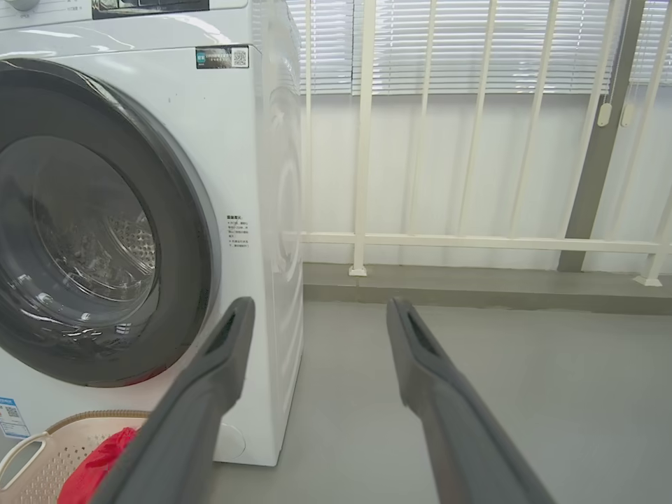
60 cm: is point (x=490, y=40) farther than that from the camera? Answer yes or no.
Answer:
Yes
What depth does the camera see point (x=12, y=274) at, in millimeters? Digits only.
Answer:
541
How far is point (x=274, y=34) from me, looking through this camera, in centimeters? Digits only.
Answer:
53.3
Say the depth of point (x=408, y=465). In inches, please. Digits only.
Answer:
26.9
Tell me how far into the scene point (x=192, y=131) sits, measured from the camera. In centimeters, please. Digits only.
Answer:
46.0
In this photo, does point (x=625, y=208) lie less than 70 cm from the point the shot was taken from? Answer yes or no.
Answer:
No
